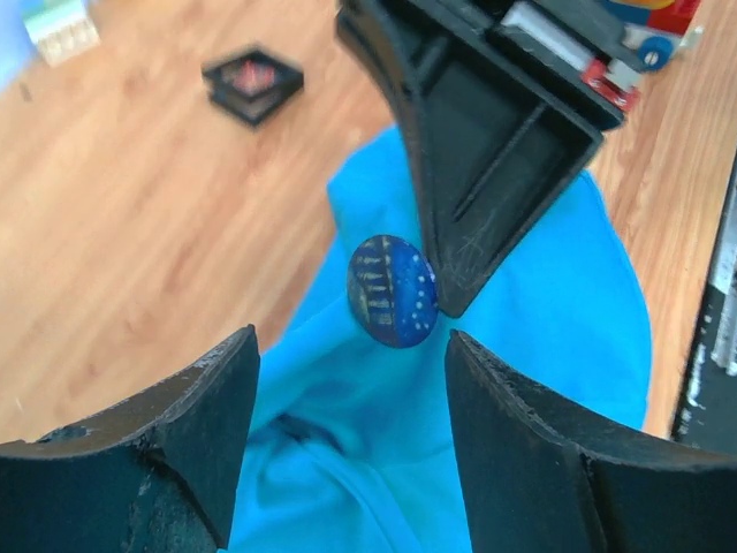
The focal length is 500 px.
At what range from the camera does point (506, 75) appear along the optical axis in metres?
0.16

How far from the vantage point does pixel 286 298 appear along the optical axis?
1.236 ft

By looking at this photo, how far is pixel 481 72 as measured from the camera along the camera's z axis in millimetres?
168

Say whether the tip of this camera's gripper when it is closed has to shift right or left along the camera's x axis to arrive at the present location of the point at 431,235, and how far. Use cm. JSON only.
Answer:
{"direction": "right", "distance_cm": 2.7}

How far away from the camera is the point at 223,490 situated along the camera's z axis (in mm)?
109

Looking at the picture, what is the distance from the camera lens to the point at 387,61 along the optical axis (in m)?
0.17

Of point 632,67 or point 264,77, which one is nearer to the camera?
point 632,67

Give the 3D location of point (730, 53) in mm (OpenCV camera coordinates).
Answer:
(323, -199, 449)

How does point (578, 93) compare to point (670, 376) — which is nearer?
point (578, 93)

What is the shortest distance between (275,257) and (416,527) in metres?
0.22

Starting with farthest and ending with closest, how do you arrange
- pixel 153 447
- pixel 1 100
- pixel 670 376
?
pixel 1 100
pixel 670 376
pixel 153 447

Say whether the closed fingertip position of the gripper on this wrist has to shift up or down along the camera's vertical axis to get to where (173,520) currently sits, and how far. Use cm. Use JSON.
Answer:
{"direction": "down", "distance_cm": 2.0}

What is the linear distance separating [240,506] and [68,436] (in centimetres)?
24.7

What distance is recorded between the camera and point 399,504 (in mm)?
272

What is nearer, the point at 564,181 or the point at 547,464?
the point at 547,464

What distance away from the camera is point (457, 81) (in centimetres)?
17.2

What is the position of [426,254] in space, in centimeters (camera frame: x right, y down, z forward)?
(2.1, -0.8, 18.4)

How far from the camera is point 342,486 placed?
278 mm

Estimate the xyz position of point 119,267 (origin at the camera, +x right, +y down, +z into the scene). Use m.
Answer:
(-0.207, -0.007, 0.407)

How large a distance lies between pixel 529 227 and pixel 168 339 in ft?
0.95

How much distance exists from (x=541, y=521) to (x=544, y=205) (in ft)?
0.40

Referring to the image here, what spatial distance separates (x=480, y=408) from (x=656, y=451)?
0.04m

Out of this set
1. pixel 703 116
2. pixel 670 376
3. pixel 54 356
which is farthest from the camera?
pixel 703 116

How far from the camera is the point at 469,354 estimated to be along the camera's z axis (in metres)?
0.12

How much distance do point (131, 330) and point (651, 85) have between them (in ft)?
1.58

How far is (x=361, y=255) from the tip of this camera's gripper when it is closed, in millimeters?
47

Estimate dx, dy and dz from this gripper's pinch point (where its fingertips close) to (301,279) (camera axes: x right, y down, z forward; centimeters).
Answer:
(-4.7, -1.7, 23.4)
